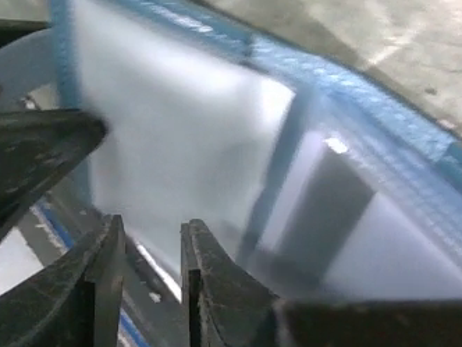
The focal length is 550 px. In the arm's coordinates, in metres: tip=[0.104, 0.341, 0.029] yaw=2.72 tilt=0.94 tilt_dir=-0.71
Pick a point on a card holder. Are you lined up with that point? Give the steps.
Card holder: at (337, 193)
Where the gripper would land if it went straight down: (179, 213)
Gap right in the picture ≈ 0.046 m
Gap up in the picture ≈ 0.039 m
Picture right, in the arm's axes = (cos(yaw), sin(yaw)) = (cos(2.72), sin(2.72)) = (-0.912, 0.409)
Picture up, in the arm's axes = (-sin(yaw), cos(yaw)) = (-0.409, -0.912)
Move = gap right · picture right + gap up · picture up = 0.046 · (-0.912, 0.409) + 0.039 · (-0.409, -0.912) = (-0.058, -0.017) m
Target = tip + move = (0.104, 0.341) + (-0.058, -0.017) = (0.046, 0.324) m
Distance to move = √((-0.058)² + (-0.017)²) = 0.060 m
Lined up (within 0.02 m)? 0.060 ≥ 0.02, so no
